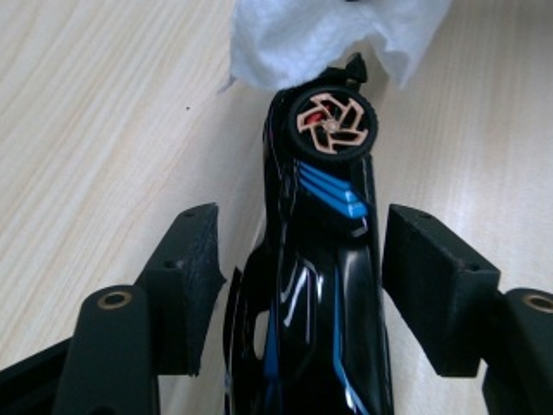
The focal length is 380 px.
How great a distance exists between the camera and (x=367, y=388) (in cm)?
6.5

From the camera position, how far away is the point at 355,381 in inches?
2.53

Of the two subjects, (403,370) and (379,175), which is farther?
(379,175)

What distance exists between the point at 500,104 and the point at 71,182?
19.2 centimetres

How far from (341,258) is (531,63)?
16.8 cm

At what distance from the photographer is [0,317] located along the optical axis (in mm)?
140

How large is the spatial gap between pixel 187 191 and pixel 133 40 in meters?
0.094

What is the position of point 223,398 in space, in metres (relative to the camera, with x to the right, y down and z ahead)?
(-0.018, 0.065, 0.126)

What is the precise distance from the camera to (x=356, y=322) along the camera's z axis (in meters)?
0.067

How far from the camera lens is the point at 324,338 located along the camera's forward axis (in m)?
0.066

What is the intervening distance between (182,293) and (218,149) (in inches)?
4.11

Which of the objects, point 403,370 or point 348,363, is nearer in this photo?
point 348,363

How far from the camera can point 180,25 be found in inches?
7.68

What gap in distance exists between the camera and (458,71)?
175 millimetres

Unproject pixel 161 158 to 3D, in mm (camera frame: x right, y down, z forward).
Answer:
(-50, -22, 164)

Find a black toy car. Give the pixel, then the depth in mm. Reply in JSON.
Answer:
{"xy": [318, 286], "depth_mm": 69}

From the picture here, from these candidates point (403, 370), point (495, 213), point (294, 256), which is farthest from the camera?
point (495, 213)

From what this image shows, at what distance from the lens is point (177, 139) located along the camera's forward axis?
168mm
